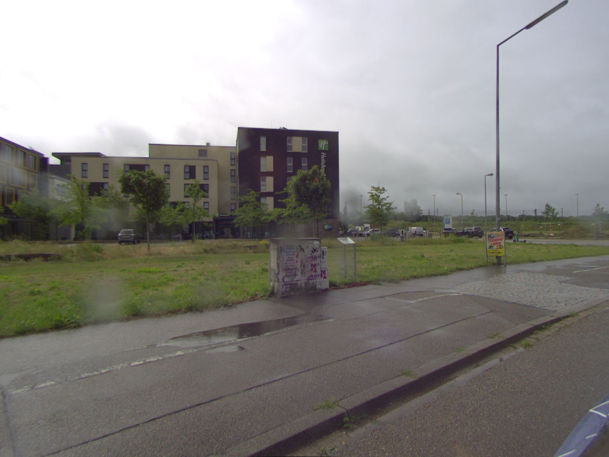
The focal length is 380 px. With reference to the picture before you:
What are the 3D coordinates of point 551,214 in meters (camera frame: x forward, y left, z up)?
(73.55, -47.55, 2.61)

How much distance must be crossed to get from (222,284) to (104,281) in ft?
12.7

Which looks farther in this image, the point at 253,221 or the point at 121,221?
the point at 121,221

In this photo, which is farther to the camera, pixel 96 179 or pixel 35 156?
pixel 35 156

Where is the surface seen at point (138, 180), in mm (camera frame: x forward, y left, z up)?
(19500, 8629, 2408)

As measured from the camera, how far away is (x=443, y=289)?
28.8ft

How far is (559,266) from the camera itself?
13.5 m

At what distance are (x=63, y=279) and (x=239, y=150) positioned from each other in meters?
46.9

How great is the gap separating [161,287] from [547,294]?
859 centimetres

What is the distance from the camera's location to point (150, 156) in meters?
65.4

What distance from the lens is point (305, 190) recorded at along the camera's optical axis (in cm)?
2690

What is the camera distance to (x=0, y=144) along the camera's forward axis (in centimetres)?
5801

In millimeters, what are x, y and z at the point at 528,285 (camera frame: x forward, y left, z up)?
(9535, -5594, -1350)

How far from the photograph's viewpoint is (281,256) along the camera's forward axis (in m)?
7.44

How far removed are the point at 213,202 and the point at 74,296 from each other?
58731 mm

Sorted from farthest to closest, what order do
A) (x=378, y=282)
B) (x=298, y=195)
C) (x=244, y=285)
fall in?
(x=298, y=195) > (x=378, y=282) > (x=244, y=285)

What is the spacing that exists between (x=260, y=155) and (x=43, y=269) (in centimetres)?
4486

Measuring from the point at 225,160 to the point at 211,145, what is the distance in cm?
358

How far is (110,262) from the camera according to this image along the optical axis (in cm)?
1690

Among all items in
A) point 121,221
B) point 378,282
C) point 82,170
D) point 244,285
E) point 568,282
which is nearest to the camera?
point 244,285

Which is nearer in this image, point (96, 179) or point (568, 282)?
point (568, 282)

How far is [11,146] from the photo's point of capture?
60.9 meters

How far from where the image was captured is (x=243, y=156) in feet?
184
